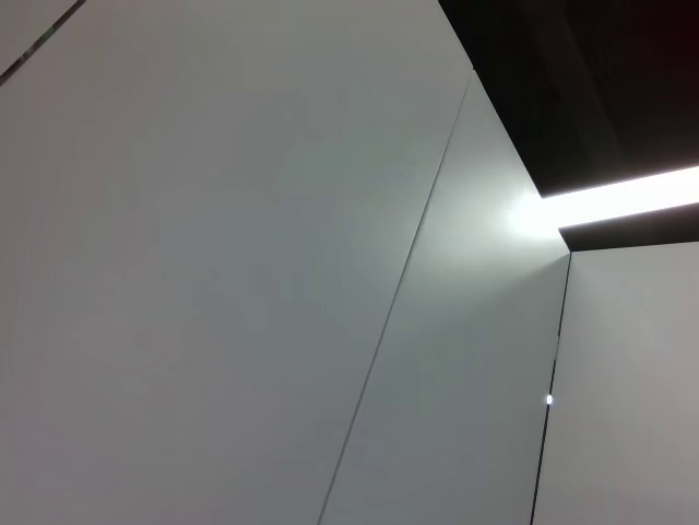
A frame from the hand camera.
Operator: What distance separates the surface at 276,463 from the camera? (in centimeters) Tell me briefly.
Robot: The distance from the camera to the surface at 276,463 is 54.3 cm.
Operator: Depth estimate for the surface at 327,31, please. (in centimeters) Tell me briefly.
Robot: The distance from the camera to the surface at 327,31 is 67.9 cm.
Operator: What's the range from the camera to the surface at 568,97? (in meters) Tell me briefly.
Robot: The z-distance from the camera to the surface at 568,97 is 2.766 m.
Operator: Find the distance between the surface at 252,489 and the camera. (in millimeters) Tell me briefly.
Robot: The distance from the camera to the surface at 252,489 is 519 mm.
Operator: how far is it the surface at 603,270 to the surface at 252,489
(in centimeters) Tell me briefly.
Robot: The Euclidean distance from the surface at 603,270 to the surface at 252,489 measures 85.8 cm.
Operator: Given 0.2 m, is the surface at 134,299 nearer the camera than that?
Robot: no
